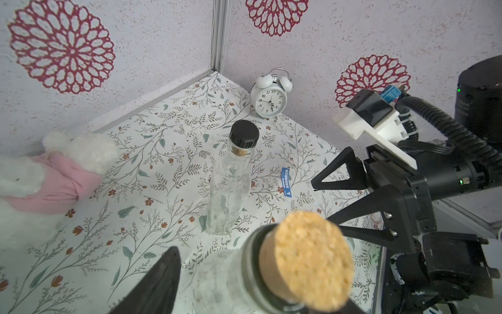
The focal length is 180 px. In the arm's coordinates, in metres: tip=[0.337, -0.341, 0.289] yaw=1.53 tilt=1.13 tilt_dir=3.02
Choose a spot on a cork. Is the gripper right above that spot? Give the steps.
Cork: pixel (307, 258)
Where the gripper would land: (213, 286)
Error right in the image ≈ 0.012 m
Error up in the image ≈ -0.010 m (as if seen from straight overhead; perspective puts the point's pixel above the landing spot)
Image right, in the arm's axes = (cos(yaw), sin(yaw)) = (cos(1.53), sin(1.53)) = (0.041, 0.999)
Image up, in the arm's axes = (-sin(yaw), cos(yaw)) = (-0.999, 0.041)
Move = error right * image right + error up * image up = 0.012 * (0.041, 0.999) + (-0.010) * (-0.999, 0.041) = (0.010, 0.012) m
New position = tip + move = (0.337, -0.341) + (0.010, 0.012) = (0.347, -0.329) m
Length of the move = sqrt(0.010^2 + 0.012^2) = 0.016 m
Lined up (within 0.02 m)? 0.016 < 0.02, so yes
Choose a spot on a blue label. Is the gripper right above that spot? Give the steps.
Blue label: pixel (286, 181)
Where the gripper would land: (213, 286)
Error right in the image ≈ 0.173 m
Error up in the image ≈ 0.212 m
Image right, in the arm's axes = (cos(yaw), sin(yaw)) = (cos(1.53), sin(1.53)) = (0.041, 0.999)
Image up, in the arm's axes = (-sin(yaw), cos(yaw)) = (-0.999, 0.041)
Move = error right * image right + error up * image up = 0.173 * (0.041, 0.999) + 0.212 * (-0.999, 0.041) = (-0.205, 0.182) m
New position = tip + move = (0.337, -0.341) + (-0.205, 0.182) = (0.132, -0.159) m
Length of the move = sqrt((-0.205)^2 + 0.182^2) = 0.274 m
Lined up (within 0.02 m)? 0.274 >= 0.02, so no
